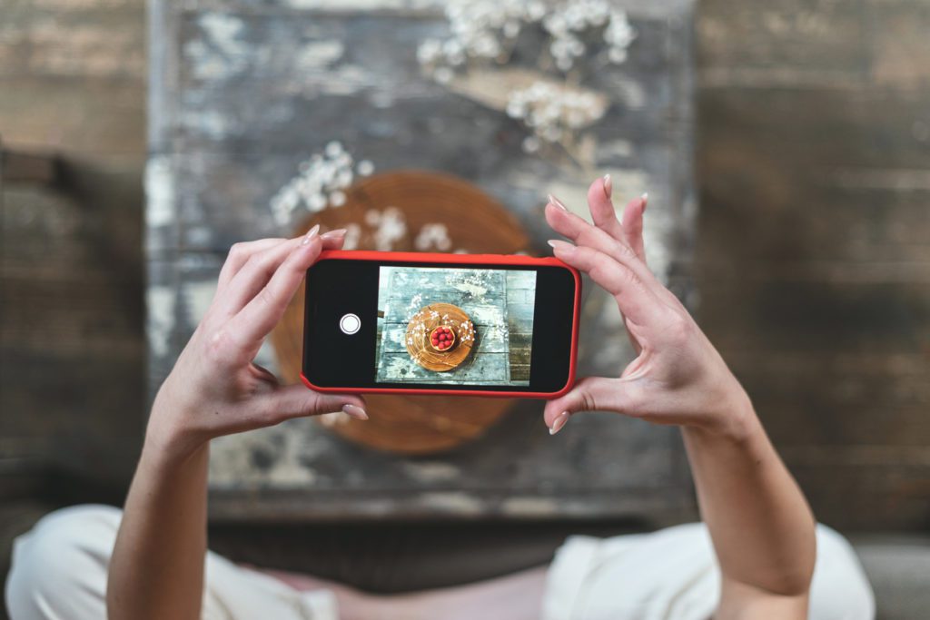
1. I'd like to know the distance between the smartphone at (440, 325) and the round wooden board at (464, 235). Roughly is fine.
313 mm
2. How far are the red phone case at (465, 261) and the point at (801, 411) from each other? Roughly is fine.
Approximately 649 mm.
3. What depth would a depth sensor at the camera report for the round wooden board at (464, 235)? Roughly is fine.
Maybe 796 mm.
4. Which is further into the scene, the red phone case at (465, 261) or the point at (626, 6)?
The point at (626, 6) is deeper.
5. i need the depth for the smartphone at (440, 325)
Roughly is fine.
Estimated at 492 mm.
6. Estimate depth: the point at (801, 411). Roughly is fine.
Estimated at 998 mm.
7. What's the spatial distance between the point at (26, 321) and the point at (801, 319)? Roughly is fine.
I get 833 mm.
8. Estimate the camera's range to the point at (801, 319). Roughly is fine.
Somewhere near 986 mm.
